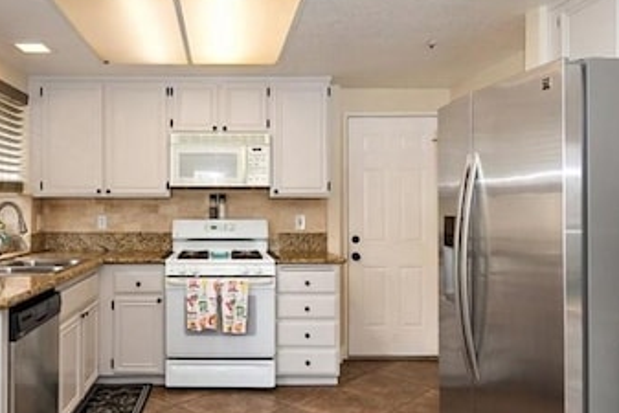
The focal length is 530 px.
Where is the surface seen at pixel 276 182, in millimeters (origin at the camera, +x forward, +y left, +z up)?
(4017, 273, 178)

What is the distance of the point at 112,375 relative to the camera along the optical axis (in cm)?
353

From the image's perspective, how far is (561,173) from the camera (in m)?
1.82

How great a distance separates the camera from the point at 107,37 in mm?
2995

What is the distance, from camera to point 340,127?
446 cm

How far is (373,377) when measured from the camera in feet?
13.2

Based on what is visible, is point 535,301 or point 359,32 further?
point 359,32

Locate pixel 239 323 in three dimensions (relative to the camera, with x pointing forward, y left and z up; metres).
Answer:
(3.49, 0.48, -0.79)

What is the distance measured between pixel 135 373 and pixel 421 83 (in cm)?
313

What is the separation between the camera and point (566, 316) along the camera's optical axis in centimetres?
181

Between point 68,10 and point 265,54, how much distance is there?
134 centimetres

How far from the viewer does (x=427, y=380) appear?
401cm

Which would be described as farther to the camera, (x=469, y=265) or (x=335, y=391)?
(x=335, y=391)

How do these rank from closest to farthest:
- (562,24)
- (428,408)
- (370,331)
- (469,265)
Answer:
(469,265) < (562,24) < (428,408) < (370,331)

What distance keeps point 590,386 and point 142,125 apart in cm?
319

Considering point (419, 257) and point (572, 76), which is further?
point (419, 257)

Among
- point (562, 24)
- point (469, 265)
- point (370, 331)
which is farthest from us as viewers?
point (370, 331)

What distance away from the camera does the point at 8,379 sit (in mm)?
1884

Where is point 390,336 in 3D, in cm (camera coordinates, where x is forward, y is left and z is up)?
(452, -63, -108)

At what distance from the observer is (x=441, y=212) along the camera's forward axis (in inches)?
99.0

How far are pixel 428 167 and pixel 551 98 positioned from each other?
8.97 ft

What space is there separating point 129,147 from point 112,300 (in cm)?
116

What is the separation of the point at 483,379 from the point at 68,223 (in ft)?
10.6
